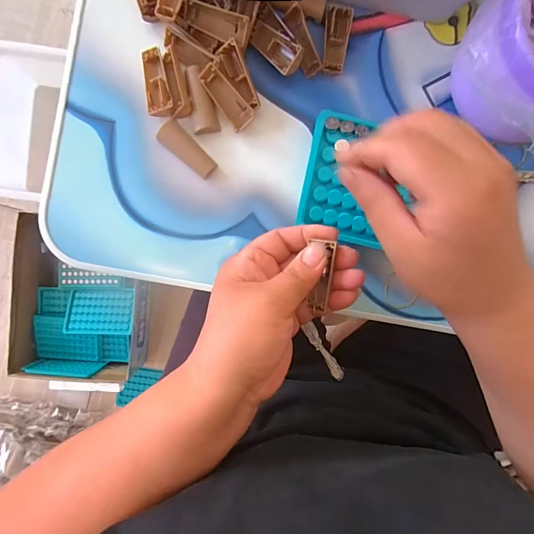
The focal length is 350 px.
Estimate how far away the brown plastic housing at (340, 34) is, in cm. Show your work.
Opposite edges: (340, 5), (330, 74)
True size ≈ 5.6 cm
Size in pixels = √((340 - 330)² + (74 - 5)²) = 70 px
Distance = focal length · true size / size in pixels = 350 · 5.6 / 70 = 28.0 cm
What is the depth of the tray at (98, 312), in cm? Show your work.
Opposite edges: (65, 313), (133, 312)
True size ≈ 13.7 cm
Size in pixels = √((133 - 65)² + (313 - 312)²) = 68 px
Distance = focal length · true size / size in pixels = 350 · 13.7 / 68 = 70.5 cm
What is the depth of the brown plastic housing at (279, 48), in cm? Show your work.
Opposite edges: (251, 33), (299, 66)
True size ≈ 4.4 cm
Size in pixels = √((299 - 251)² + (66 - 33)²) = 58 px
Distance = focal length · true size / size in pixels = 350 · 4.4 / 58 = 26.6 cm
